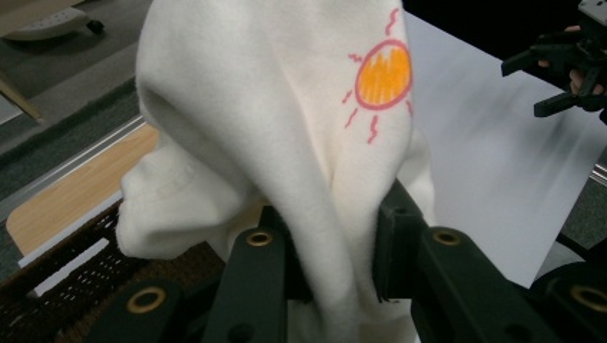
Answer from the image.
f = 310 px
viewer distance to pixel (45, 152) = 118.6cm
camera depth of pixel (354, 85) = 8.4cm
camera depth of pixel (29, 122) = 123.2cm
nearer to lens (pixel (63, 46) / pixel (245, 89)) = pixel (245, 89)
